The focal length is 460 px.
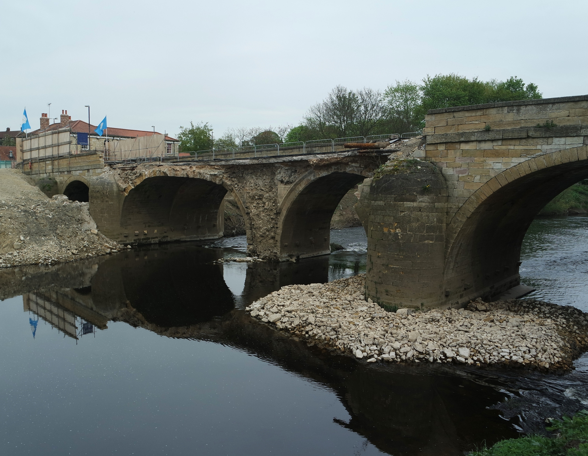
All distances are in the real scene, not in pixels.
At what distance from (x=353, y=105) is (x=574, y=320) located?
82.5ft

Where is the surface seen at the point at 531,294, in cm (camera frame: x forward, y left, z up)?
(1499, -777, -218)

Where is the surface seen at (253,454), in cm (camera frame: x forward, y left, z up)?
(712, 63, -351)

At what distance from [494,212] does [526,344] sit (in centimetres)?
359

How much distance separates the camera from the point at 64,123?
1512 inches

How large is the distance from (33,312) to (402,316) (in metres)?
11.1

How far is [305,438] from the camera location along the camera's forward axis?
7531 millimetres

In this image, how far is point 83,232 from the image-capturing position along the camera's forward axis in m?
23.6

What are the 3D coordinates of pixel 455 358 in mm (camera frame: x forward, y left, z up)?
(10008, -3525, -2850)

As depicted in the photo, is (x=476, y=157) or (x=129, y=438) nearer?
(x=129, y=438)

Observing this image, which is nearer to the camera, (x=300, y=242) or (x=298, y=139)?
(x=300, y=242)

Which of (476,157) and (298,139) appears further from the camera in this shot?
(298,139)

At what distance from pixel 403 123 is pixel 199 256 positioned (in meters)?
19.4

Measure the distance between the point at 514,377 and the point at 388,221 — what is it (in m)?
4.55

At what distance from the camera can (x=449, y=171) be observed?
11711 mm

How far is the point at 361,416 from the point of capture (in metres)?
8.29

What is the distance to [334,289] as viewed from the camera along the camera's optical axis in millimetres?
14492

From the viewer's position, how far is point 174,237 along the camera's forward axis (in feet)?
91.4

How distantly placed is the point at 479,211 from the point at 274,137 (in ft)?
88.4

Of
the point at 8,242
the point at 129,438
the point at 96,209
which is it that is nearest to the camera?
the point at 129,438

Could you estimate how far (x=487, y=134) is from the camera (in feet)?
35.9

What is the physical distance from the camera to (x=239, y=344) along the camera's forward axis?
37.4 feet

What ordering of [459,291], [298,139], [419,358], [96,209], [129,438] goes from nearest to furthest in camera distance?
[129,438] → [419,358] → [459,291] → [96,209] → [298,139]
